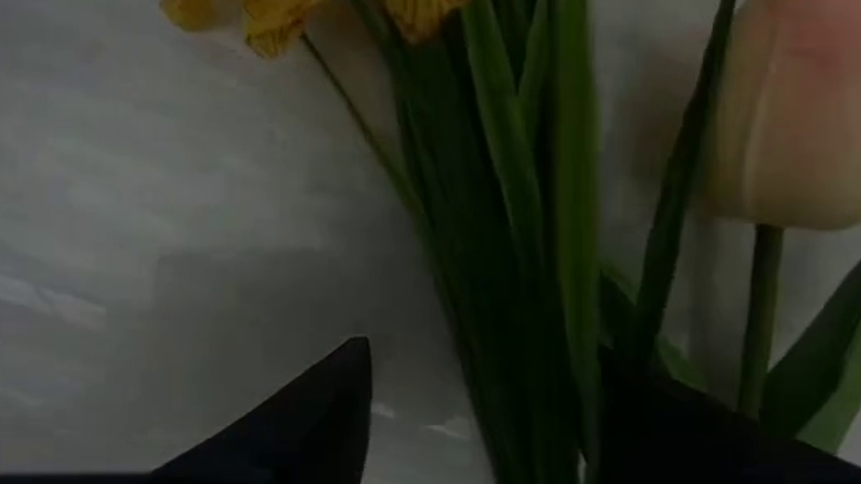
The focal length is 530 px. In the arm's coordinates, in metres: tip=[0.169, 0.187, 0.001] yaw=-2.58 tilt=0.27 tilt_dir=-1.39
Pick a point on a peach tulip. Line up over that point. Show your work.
Peach tulip: at (822, 100)
Spot straight below the gripper: (471, 358)
Error right in the image ≈ 0.053 m
Error up in the image ≈ 0.048 m
Image right, in the arm's axes = (cos(yaw), sin(yaw)) = (cos(-2.58), sin(-2.58)) = (-0.846, -0.533)
Image up, in the arm's axes = (-sin(yaw), cos(yaw)) = (0.533, -0.846)
Move = error right × image right + error up × image up = 0.053 × (-0.846, -0.533) + 0.048 × (0.533, -0.846) = (-0.019, -0.069) m
Goal = tip + move = (0.169, 0.187) + (-0.019, -0.069) = (0.150, 0.118) m
Length of the move = √((-0.019)² + (-0.069)²) = 0.072 m
Lined up before moving (within 0.02 m)? 0.072 ≥ 0.02, so no
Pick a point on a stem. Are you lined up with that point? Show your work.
Stem: at (768, 235)
Spot straight below the gripper: (471, 358)
Error right in the image ≈ 0.060 m
Error up in the image ≈ 0.025 m
Image right, in the arm's axes = (cos(yaw), sin(yaw)) = (cos(-2.58), sin(-2.58)) = (-0.846, -0.533)
Image up, in the arm's axes = (-sin(yaw), cos(yaw)) = (0.533, -0.846)
Move = error right × image right + error up × image up = 0.060 × (-0.846, -0.533) + 0.025 × (0.533, -0.846) = (-0.037, -0.053) m
Goal = tip + move = (0.169, 0.187) + (-0.037, -0.053) = (0.132, 0.134) m
Length of the move = √((-0.037)² + (-0.053)²) = 0.065 m
Lined up (within 0.02 m)? 0.065 ≥ 0.02, so no
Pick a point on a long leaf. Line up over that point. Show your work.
Long leaf: at (819, 378)
Spot straight below the gripper: (471, 358)
Error right in the image ≈ 0.068 m
Error up in the image ≈ -0.003 m
Image right, in the arm's axes = (cos(yaw), sin(yaw)) = (cos(-2.58), sin(-2.58)) = (-0.846, -0.533)
Image up, in the arm's axes = (-sin(yaw), cos(yaw)) = (0.533, -0.846)
Move = error right × image right + error up × image up = 0.068 × (-0.846, -0.533) + (-0.003) × (0.533, -0.846) = (-0.059, -0.034) m
Goal = tip + move = (0.169, 0.187) + (-0.059, -0.034) = (0.110, 0.153) m
Length of the move = √((-0.059)² + (-0.034)²) = 0.068 m
Lined up before moving (within 0.02 m)? 0.068 ≥ 0.02, so no
